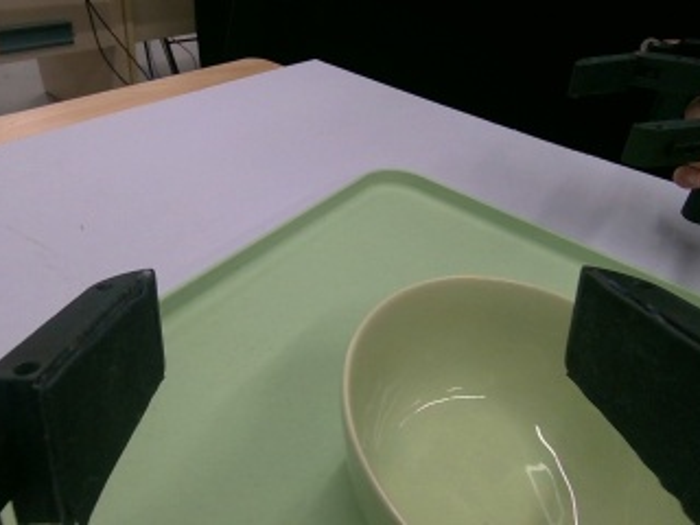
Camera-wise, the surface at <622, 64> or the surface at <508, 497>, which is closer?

the surface at <508, 497>

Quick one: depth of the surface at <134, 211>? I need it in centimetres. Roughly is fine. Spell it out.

thirty centimetres

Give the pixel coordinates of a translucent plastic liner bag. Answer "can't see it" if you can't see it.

can't see it

